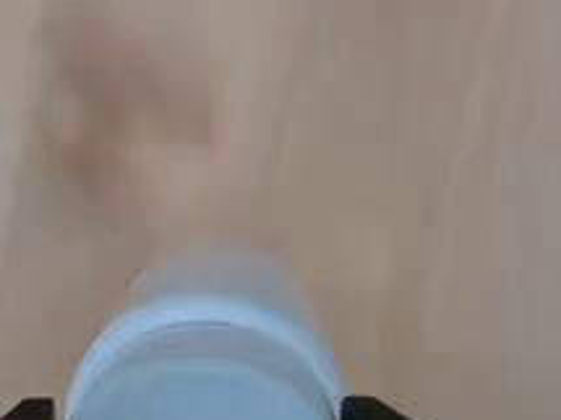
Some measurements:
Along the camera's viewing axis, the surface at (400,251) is 212 mm out.
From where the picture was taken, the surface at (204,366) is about 99 mm away.
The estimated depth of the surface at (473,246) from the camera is 214 mm.
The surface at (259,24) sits 213 mm from the camera.
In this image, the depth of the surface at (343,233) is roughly 211 mm.
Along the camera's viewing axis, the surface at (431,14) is 217 mm out.
